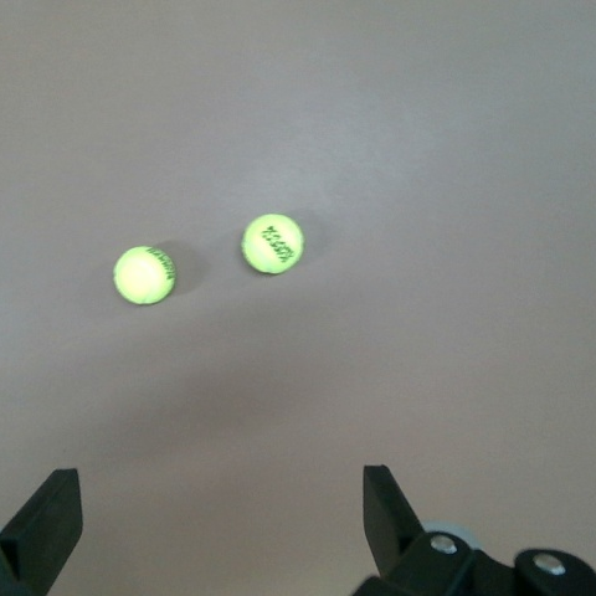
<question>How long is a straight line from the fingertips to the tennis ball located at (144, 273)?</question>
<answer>40.2 centimeters</answer>
